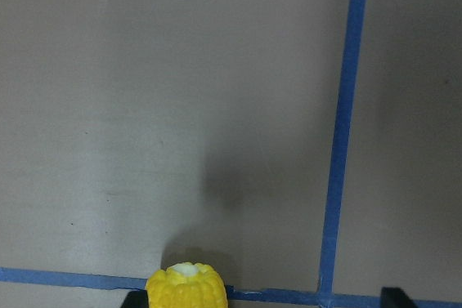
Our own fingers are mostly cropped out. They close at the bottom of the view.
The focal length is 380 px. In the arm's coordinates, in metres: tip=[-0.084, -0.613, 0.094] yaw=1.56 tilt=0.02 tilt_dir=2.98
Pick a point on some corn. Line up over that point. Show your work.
Corn: pixel (186, 293)
Where the gripper would land: (251, 236)
Gap right in the picture ≈ -0.038 m
Gap up in the picture ≈ -0.020 m
Picture right, in the arm's axes = (cos(yaw), sin(yaw)) = (cos(1.56), sin(1.56)) = (0.011, 1.000)
Picture up, in the arm's axes = (-sin(yaw), cos(yaw)) = (-1.000, 0.011)
Move = gap right * picture right + gap up * picture up = -0.038 * (0.011, 1.000) + (-0.020) * (-1.000, 0.011) = (0.020, -0.038) m
New position = tip + move = (-0.084, -0.613) + (0.020, -0.038) = (-0.064, -0.651) m
Length of the move = sqrt(0.020^2 + (-0.038)^2) = 0.043 m
Lined up already (within 0.02 m)? 0.043 >= 0.02, so no
